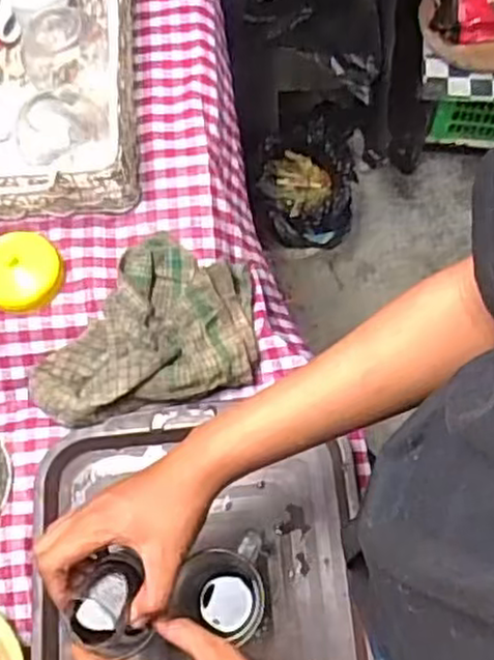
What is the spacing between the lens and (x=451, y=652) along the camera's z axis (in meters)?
0.38

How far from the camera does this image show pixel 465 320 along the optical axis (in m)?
0.47

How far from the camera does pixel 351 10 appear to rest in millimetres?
1192

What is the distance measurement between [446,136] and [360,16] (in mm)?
454

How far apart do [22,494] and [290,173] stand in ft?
3.18

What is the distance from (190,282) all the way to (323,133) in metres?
0.89

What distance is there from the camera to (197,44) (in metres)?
0.88

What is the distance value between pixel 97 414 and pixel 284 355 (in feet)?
0.64

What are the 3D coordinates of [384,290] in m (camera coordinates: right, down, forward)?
(0.303, -0.085, 1.594)

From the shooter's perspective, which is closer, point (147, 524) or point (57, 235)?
point (147, 524)

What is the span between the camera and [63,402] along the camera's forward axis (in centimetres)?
72.5

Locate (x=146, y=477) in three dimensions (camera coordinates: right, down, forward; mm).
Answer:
(-71, 106, 532)

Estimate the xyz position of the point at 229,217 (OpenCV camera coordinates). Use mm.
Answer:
(-17, -122, 814)

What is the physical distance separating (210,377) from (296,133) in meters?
1.03

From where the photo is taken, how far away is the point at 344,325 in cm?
155.8

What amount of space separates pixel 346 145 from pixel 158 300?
973 millimetres

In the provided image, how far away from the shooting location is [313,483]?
712 mm

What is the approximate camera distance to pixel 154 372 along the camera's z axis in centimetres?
72.0

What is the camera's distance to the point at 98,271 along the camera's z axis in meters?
0.78

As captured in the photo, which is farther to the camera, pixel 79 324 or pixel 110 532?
pixel 79 324
